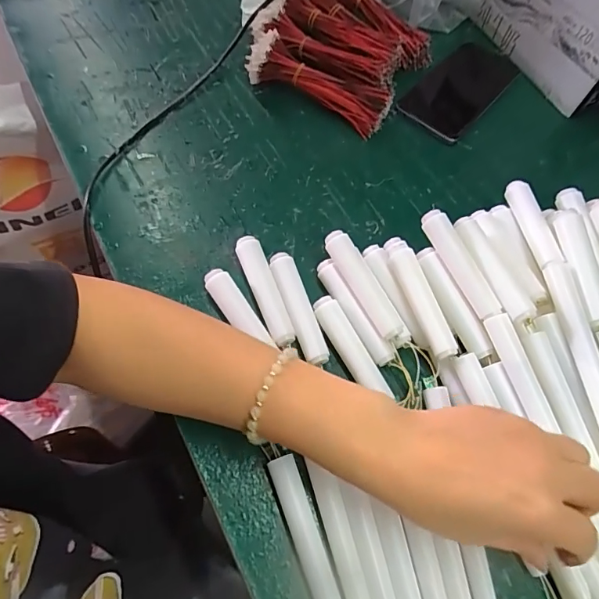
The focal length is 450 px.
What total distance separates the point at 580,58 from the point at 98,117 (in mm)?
465

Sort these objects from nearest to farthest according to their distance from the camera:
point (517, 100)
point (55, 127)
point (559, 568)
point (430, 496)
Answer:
point (430, 496)
point (559, 568)
point (55, 127)
point (517, 100)

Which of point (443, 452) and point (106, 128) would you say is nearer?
point (443, 452)

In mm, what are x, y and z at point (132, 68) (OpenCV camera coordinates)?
(-168, -232, 452)

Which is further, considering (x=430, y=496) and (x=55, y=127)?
(x=55, y=127)

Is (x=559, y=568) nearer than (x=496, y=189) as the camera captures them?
Yes

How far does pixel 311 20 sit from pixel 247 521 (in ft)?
1.506

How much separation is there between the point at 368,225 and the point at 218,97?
203mm

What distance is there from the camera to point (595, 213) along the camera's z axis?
339mm

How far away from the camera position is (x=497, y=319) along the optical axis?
1.001 feet

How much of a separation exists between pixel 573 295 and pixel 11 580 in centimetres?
38.6

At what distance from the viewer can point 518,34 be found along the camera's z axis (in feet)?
1.562

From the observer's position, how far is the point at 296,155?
41.4 cm

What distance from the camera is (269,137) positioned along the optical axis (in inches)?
16.54

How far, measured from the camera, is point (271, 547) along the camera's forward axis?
273 millimetres

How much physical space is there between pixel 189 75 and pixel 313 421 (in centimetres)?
38.2

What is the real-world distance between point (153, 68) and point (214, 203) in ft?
0.592

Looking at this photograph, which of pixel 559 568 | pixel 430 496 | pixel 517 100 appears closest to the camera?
pixel 430 496

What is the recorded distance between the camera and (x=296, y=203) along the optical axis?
0.391 meters

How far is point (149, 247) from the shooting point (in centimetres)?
36.2

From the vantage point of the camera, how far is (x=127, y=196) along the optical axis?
380 millimetres

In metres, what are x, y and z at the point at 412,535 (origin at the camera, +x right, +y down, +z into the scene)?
(0.069, 0.144, 0.278)

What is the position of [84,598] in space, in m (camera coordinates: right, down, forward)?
(-0.163, 0.226, 0.347)
